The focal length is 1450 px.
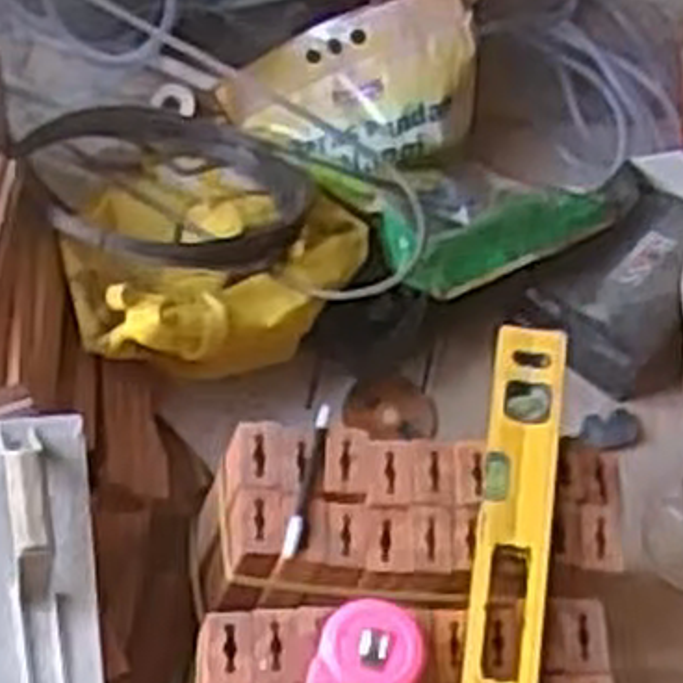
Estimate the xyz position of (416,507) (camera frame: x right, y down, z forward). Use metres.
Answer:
(0.066, 0.145, 1.262)

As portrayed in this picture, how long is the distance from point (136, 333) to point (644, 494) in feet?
1.948

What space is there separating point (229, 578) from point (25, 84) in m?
0.745

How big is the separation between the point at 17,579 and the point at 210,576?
185 millimetres

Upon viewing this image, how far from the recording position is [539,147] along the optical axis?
5.844ft

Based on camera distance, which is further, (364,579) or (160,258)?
(160,258)

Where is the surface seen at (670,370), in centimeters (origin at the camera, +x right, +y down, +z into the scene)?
(35.5, 3.2, 158.7)

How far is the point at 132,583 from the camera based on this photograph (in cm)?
136.3

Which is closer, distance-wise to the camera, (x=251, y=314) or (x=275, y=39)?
(x=251, y=314)

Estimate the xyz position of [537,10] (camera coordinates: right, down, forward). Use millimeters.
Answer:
(229, -387, 1757)

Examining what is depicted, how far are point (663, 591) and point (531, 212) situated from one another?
16.29 inches

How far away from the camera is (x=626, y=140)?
177.8 cm

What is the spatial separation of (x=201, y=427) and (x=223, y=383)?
2.16 inches

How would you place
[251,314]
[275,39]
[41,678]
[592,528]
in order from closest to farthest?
[41,678] → [592,528] → [251,314] → [275,39]

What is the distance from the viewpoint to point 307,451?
1270mm

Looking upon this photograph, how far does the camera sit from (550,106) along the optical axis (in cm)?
177.0

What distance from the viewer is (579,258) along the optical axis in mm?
1593

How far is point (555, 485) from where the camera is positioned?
127.0cm

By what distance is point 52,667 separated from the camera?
3.794ft

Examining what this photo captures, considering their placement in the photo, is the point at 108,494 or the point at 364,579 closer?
the point at 364,579

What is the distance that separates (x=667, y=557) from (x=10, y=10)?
3.243 feet

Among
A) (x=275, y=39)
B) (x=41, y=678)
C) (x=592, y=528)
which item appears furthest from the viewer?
(x=275, y=39)

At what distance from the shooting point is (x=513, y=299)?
1.566m
